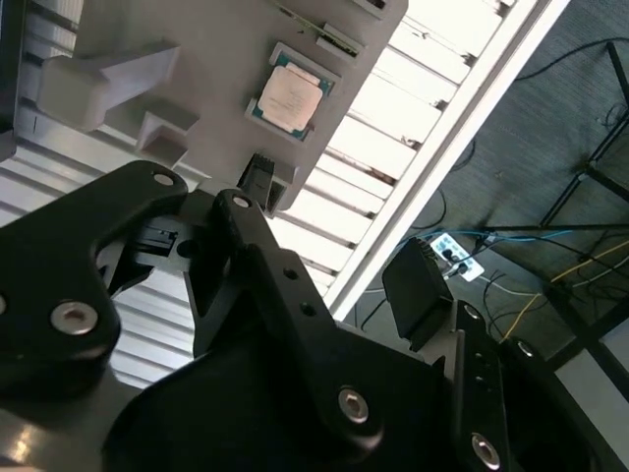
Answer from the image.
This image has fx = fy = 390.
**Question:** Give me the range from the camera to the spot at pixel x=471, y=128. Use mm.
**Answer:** 338

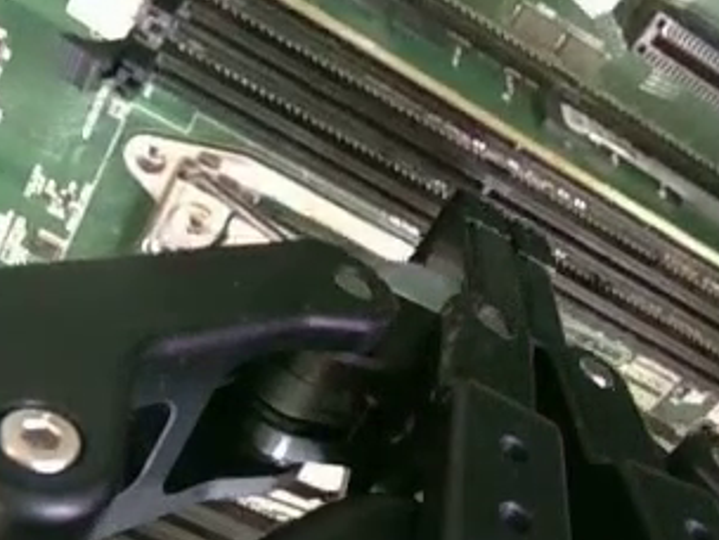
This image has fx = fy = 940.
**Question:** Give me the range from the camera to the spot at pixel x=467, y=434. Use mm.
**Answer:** 92

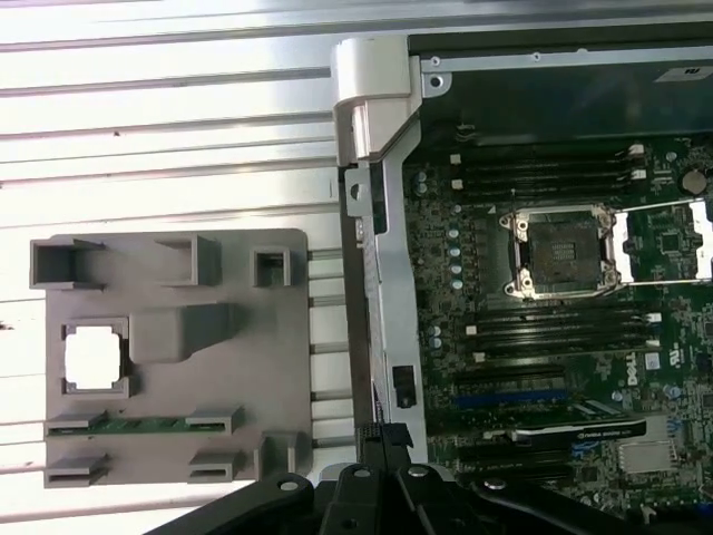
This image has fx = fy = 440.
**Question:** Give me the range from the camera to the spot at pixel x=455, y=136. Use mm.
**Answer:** 340

